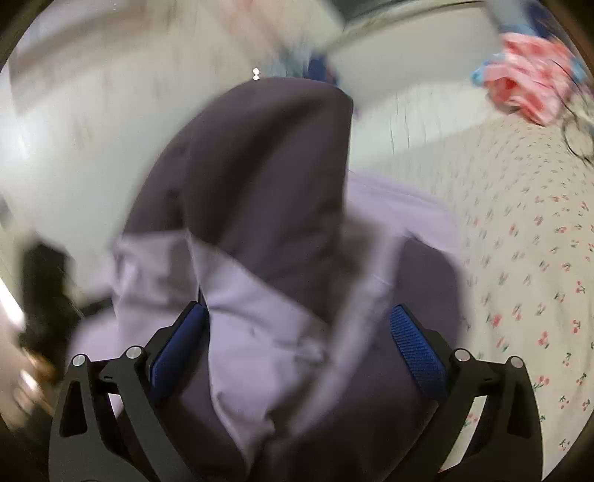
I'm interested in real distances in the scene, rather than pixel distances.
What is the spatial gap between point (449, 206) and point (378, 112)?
0.67 m

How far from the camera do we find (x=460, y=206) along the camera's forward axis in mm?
288

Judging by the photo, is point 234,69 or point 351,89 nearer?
point 351,89

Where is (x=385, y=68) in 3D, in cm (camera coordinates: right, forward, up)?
(40.1, 74.5, 77.3)

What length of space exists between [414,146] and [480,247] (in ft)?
1.34

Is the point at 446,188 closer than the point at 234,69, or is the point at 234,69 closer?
the point at 446,188

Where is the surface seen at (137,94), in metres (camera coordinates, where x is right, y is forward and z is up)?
(-0.904, 0.874, 0.846)

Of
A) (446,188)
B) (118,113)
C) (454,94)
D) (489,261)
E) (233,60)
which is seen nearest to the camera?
(489,261)

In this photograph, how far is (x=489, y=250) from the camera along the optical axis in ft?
0.68

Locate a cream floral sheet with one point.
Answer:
(527, 259)

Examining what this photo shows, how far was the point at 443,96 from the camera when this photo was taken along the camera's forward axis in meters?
0.54

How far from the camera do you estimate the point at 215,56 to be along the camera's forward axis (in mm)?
1111

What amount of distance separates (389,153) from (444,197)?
0.30m

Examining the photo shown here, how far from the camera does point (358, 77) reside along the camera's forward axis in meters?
0.83

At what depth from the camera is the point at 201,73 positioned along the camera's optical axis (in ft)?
3.60

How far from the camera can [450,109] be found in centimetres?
48.7

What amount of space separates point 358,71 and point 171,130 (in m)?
1.01

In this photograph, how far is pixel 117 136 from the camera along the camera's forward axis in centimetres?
83.2
